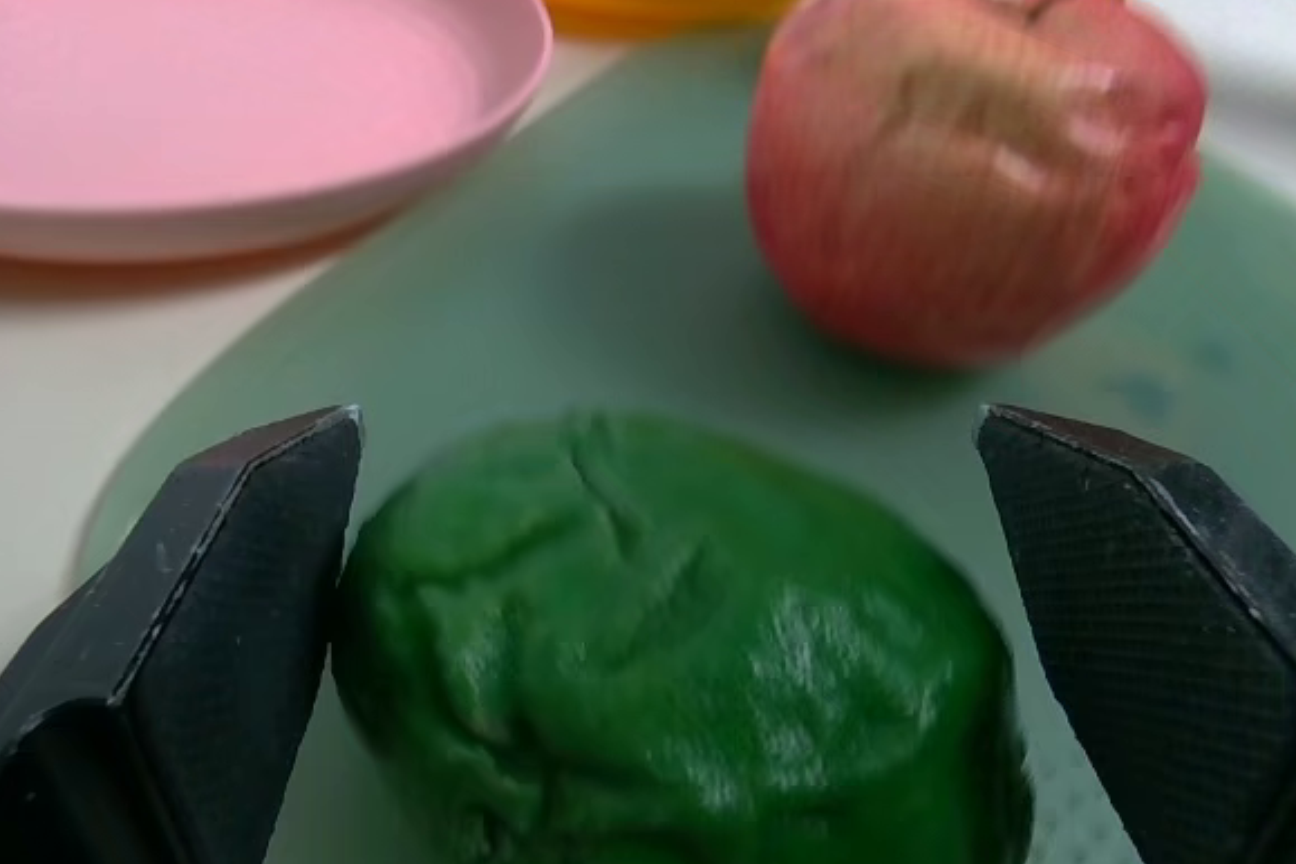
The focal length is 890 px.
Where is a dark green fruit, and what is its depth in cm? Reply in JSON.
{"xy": [648, 659], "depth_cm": 7.0}
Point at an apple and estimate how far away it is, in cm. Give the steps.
Pixel: (972, 164)
Edge pixels: (760, 84), (1172, 228)
Size in the image = sqrt((1172 - 760)^2 + (228 - 84)^2) = 436 px
Actual size ≈ 7.2 cm
Depth = focal length * actual size / size in the image = 890 * 7.2 / 436 = 14.7 cm
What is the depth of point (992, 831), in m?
0.070
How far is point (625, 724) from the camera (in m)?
0.066
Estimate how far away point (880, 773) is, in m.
0.066
